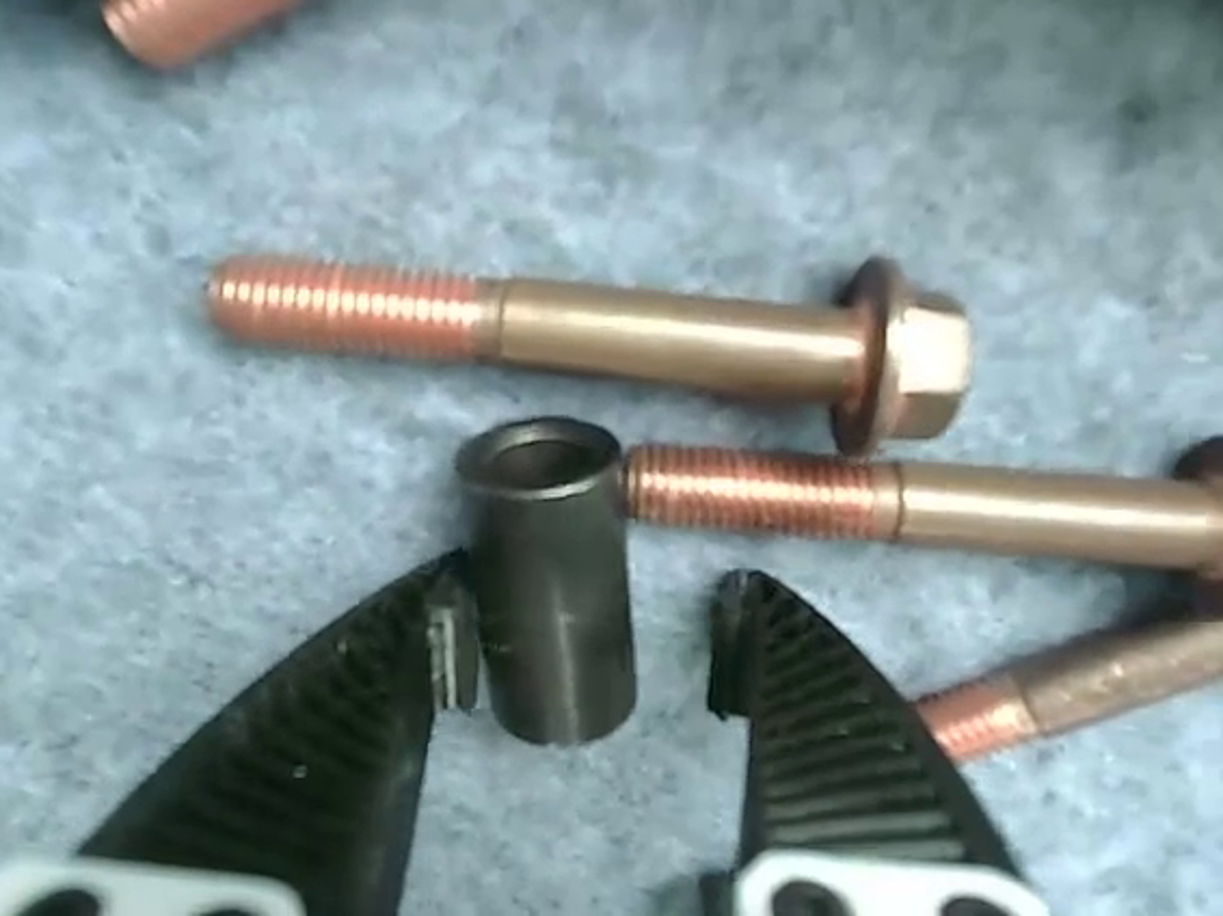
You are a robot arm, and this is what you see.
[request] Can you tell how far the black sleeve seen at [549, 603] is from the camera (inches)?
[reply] The black sleeve seen at [549, 603] sits about 3.9 inches away.
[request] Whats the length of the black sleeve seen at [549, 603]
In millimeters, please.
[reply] I'd say 36 millimeters.
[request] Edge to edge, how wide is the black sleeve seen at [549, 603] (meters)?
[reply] Best guess: 0.017 meters.
